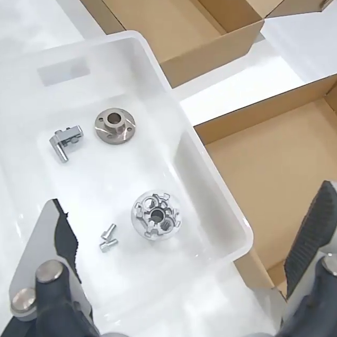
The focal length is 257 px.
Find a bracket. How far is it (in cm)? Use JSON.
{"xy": [64, 141], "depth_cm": 33.7}
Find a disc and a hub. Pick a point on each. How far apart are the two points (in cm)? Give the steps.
Disc: pixel (156, 217), depth ≈ 30.2 cm
Hub: pixel (115, 127), depth ≈ 34.7 cm
Gap across the image ≈ 13.1 cm
Depth gap = 34.7 − 30.2 = 4.5 cm
Distance = √(gap across the image² + depth gap²) = √(13.1² + 4.5²) = 13.9 cm
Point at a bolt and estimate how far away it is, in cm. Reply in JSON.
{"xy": [108, 232], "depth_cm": 31.7}
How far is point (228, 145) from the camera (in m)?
0.395
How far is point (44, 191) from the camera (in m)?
0.318
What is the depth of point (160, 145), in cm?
36.9
